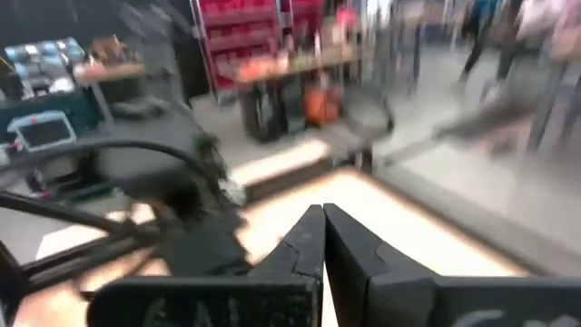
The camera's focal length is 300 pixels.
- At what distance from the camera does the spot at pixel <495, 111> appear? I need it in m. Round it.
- Around 3.09 m.
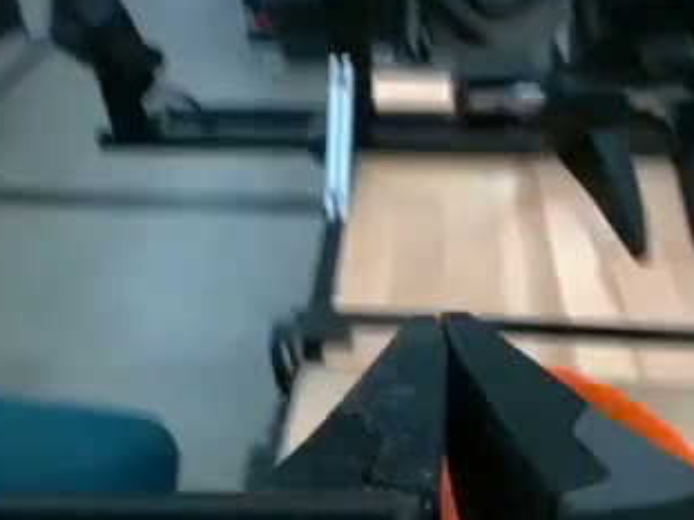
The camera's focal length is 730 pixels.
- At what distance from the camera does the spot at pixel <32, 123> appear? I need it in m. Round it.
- Around 2.65 m.
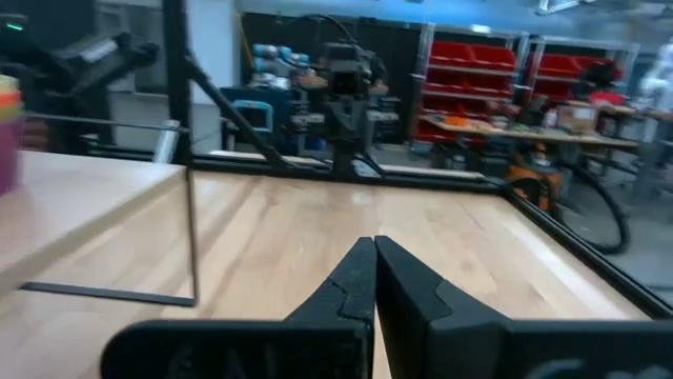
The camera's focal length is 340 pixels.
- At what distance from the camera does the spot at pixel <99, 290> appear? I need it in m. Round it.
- Around 0.35 m.
